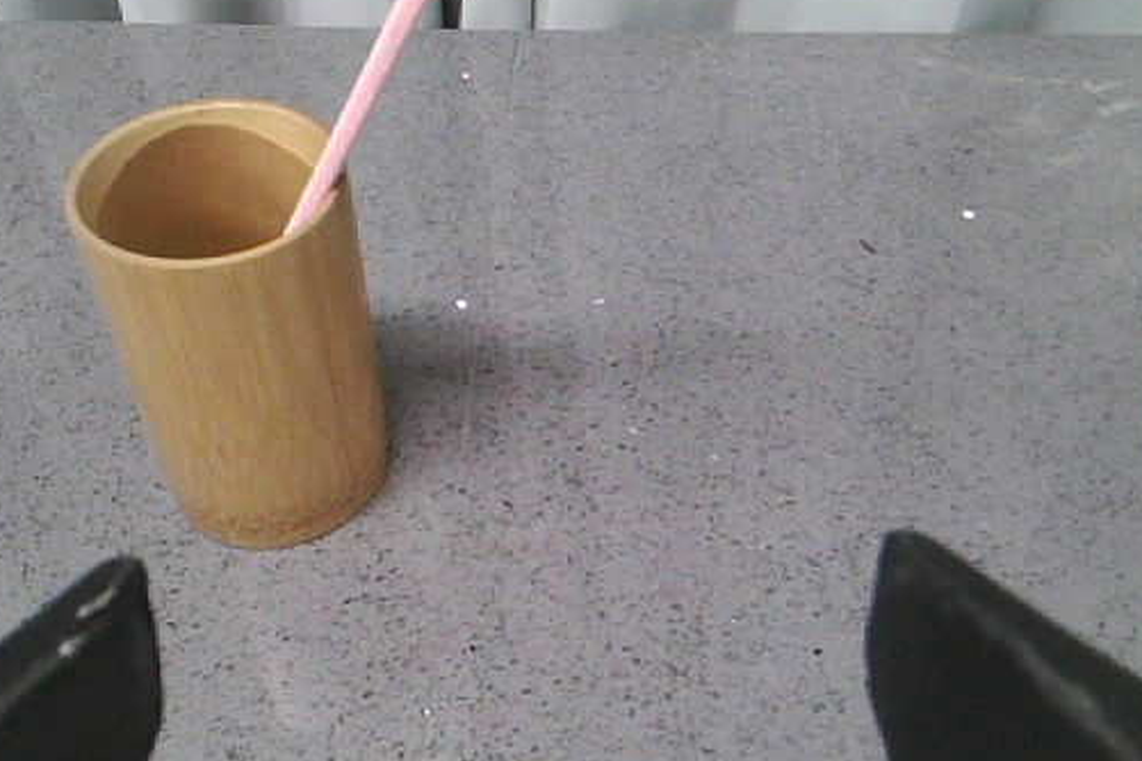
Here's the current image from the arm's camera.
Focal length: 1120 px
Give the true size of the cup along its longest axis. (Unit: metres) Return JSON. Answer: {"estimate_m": 0.147}
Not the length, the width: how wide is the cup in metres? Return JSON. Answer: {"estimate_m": 0.074}
